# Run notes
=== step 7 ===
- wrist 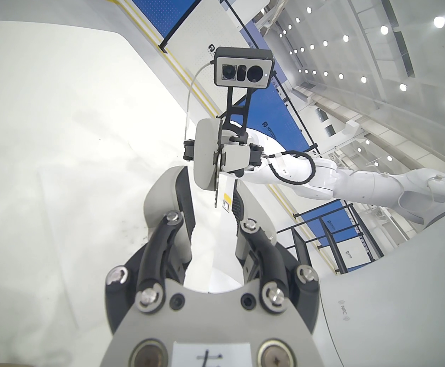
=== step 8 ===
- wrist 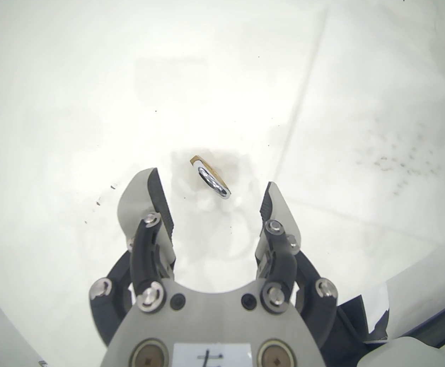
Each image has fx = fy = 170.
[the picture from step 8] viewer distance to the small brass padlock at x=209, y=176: 141 millimeters
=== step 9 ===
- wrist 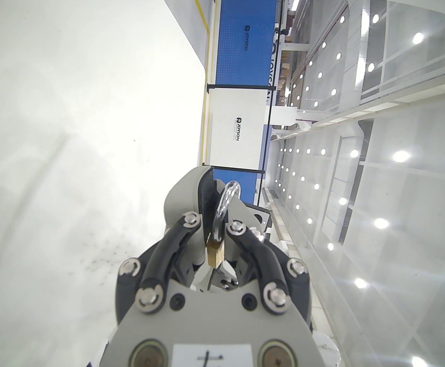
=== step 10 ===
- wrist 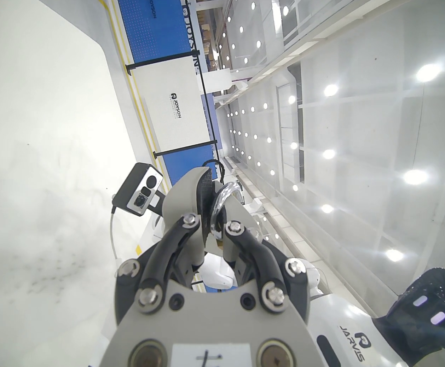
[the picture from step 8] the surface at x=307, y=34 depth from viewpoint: 159 millimeters
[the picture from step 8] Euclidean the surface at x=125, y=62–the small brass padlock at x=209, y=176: 134 millimeters
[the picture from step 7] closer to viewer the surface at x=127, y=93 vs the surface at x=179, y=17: The surface at x=127, y=93
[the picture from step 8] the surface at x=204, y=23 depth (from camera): 151 millimeters
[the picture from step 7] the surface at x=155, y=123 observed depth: 439 millimeters
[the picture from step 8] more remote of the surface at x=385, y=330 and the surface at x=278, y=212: The surface at x=385, y=330
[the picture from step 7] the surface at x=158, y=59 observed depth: 2138 millimeters
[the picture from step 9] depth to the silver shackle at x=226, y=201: 111 millimeters
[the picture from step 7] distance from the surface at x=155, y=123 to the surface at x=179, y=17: 2560 millimeters
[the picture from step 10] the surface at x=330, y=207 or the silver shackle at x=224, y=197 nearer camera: The silver shackle at x=224, y=197
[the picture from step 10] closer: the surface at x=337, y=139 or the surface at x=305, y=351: The surface at x=305, y=351
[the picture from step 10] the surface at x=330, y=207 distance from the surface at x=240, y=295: 5549 millimeters
